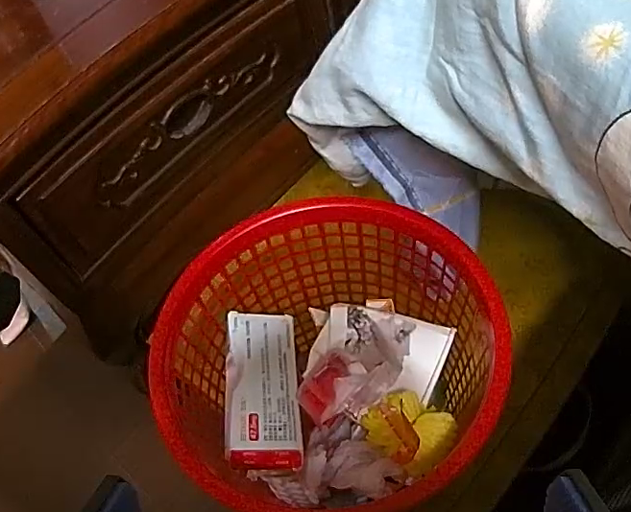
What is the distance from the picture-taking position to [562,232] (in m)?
0.540

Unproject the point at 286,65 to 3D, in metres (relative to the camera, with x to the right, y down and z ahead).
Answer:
(-0.029, -0.188, 0.561)

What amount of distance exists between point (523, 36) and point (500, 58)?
2.1cm

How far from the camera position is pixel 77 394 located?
84.7 cm

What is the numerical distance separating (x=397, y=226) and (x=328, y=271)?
2.87 inches

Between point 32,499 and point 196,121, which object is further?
point 32,499

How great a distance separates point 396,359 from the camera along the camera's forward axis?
377mm

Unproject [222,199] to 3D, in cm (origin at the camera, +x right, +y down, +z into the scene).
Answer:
(-9.4, -5.8, 59.2)

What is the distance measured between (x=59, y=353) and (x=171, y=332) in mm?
647

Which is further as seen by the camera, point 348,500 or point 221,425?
point 221,425

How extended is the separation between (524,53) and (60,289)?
1.358 feet

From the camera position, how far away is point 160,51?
44.0 cm

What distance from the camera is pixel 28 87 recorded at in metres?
0.402

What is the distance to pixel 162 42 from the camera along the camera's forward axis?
43.4 cm

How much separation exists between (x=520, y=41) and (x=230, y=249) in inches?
8.93

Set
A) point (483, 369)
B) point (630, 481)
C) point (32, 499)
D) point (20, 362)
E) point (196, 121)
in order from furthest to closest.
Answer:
point (20, 362) > point (32, 499) > point (196, 121) > point (483, 369) > point (630, 481)

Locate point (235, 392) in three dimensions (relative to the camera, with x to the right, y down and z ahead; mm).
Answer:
(-51, 86, 366)

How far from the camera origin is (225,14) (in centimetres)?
46.7

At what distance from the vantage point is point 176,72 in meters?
0.466

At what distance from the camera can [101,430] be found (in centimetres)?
80.0

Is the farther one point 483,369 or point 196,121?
point 196,121

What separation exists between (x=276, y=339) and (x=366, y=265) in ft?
0.279

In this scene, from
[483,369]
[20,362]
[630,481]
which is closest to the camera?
[630,481]
